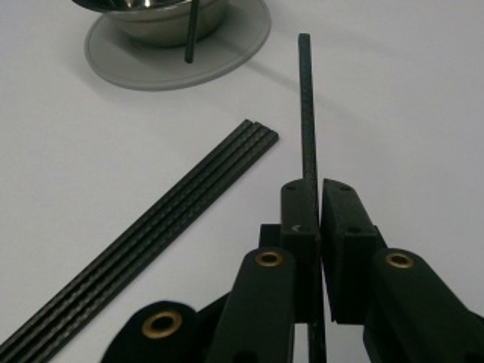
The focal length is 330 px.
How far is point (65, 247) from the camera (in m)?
0.18
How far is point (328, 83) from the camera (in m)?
0.24
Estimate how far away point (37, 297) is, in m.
0.17
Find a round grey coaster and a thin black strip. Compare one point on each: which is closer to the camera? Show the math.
Round grey coaster: at (141, 67), depth: about 25.5 cm
Thin black strip: at (52, 327), depth: about 15.4 cm
Depths: 15.4 < 25.5
Closer to the camera: thin black strip
